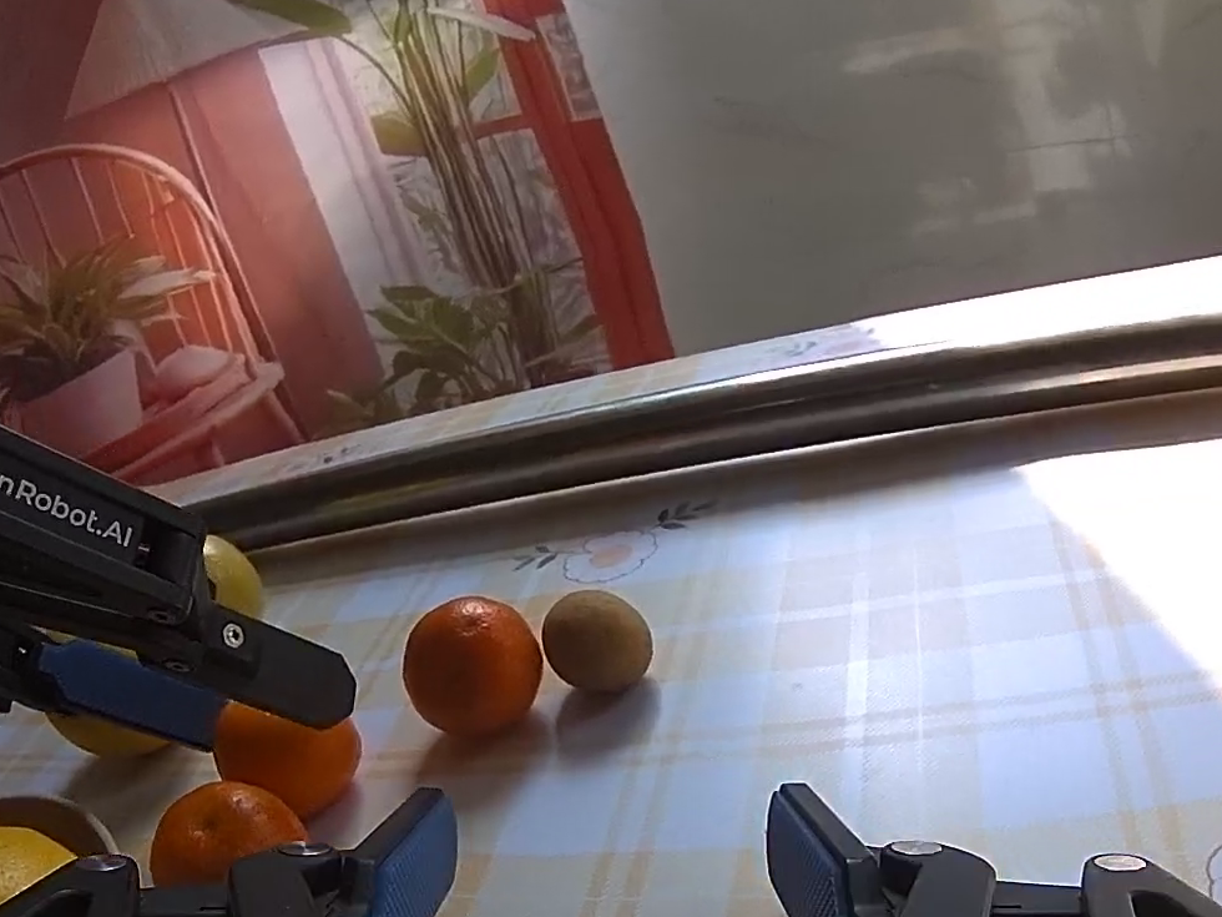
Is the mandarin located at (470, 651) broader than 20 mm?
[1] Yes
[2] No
[1]
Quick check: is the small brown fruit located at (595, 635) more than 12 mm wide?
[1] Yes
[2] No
[1]
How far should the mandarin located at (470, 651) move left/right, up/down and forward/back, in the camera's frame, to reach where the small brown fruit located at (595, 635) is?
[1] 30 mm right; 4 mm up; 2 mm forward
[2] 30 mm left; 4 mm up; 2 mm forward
[1]
